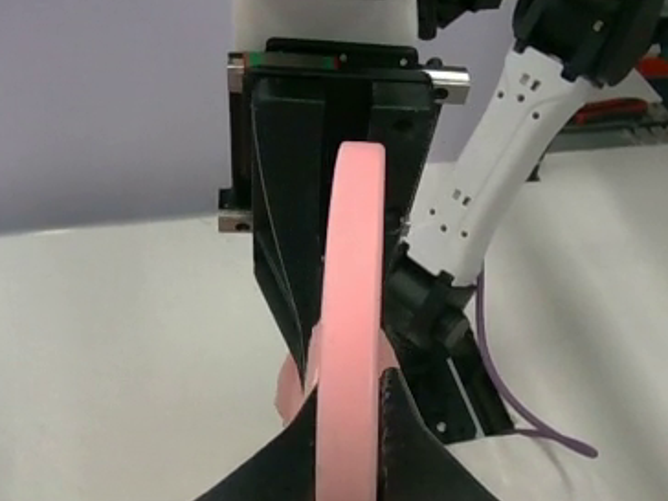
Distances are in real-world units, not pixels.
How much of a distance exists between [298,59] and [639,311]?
69.7cm

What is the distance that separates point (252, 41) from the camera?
22.6 cm

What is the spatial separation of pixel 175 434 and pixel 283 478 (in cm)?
58.9

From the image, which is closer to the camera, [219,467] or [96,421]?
[219,467]

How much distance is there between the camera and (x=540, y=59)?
53.6 cm

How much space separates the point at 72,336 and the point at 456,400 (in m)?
0.38

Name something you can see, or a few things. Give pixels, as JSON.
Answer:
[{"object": "pink hanger", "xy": [353, 307]}]

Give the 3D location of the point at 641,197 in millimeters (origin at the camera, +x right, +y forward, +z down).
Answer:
(422, 954, -73)

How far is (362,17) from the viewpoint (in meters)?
0.22

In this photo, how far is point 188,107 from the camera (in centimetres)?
80.3

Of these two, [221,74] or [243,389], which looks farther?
[221,74]

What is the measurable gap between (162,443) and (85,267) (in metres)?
0.23

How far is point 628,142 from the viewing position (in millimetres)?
1049

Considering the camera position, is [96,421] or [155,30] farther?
[155,30]

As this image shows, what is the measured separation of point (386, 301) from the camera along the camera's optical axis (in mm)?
614

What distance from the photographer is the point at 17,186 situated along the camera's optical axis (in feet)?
2.68

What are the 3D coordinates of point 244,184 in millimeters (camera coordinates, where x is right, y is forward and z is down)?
(-34, 281, -25)

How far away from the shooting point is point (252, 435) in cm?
10.3
